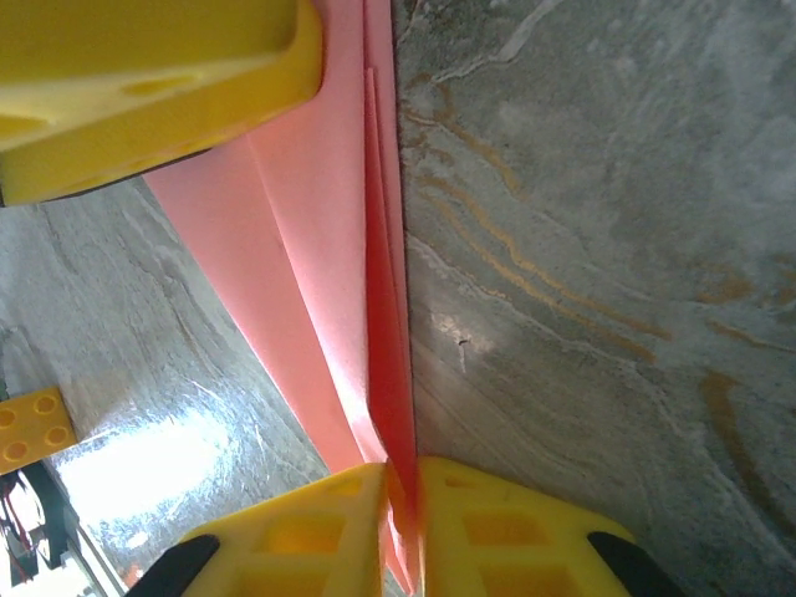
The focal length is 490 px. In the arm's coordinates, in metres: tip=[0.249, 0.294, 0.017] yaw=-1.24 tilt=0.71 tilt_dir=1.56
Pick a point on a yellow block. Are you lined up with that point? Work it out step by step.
Yellow block: pixel (34, 419)
Where the gripper would land if it went straight down: (405, 482)
Gap right in the image ≈ -0.218 m
Gap up in the image ≈ -0.047 m, after correcting for the viewing angle (in raw pixels, the point is above the landing spot)
Image right, in the arm's axes = (cos(yaw), sin(yaw)) = (cos(-1.24), sin(-1.24)) = (0.325, -0.946)
Image up, in the arm's axes = (-sin(yaw), cos(yaw)) = (0.946, 0.325)
Move = gap right * image right + gap up * image up = -0.218 * (0.325, -0.946) + (-0.047) * (0.946, 0.325) = (-0.115, 0.191) m
Goal = tip + move = (0.249, 0.294) + (-0.115, 0.191) = (0.134, 0.485) m
Distance to move = sqrt((-0.115)^2 + 0.191^2) = 0.223 m
Lined up (within 0.02 m)? 0.223 >= 0.02, so no
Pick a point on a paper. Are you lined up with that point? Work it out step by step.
Paper: pixel (286, 214)
Where the gripper would land if it went straight down: (405, 482)
Gap right in the image ≈ -0.028 m
Gap up in the image ≈ 0.051 m
Image right, in the arm's axes = (cos(yaw), sin(yaw)) = (cos(-1.24), sin(-1.24)) = (0.325, -0.946)
Image up, in the arm's axes = (-sin(yaw), cos(yaw)) = (0.946, 0.325)
Move = gap right * image right + gap up * image up = -0.028 * (0.325, -0.946) + 0.051 * (0.946, 0.325) = (0.039, 0.043) m
Goal = tip + move = (0.249, 0.294) + (0.039, 0.043) = (0.288, 0.337) m
Distance to move = sqrt(0.039^2 + 0.043^2) = 0.058 m
Lined up (within 0.02 m)? 0.058 >= 0.02, so no
